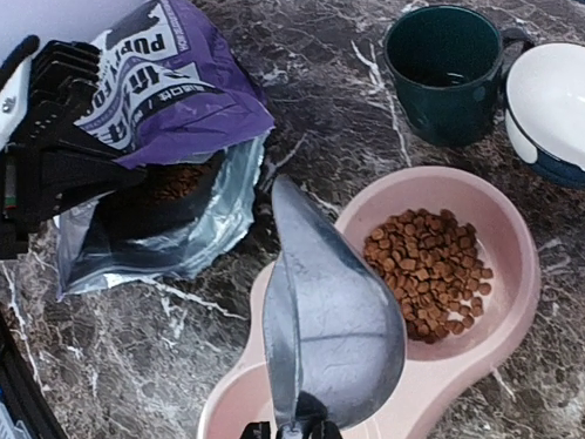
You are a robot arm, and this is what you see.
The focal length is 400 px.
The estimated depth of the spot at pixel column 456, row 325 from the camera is 25 cm.
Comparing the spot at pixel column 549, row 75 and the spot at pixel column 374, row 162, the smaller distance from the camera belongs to the spot at pixel column 549, row 75.
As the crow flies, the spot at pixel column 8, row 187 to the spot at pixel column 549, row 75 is 37 cm.
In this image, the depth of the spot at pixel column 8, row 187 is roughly 18 cm.
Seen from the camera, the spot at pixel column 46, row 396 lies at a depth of 38 cm.
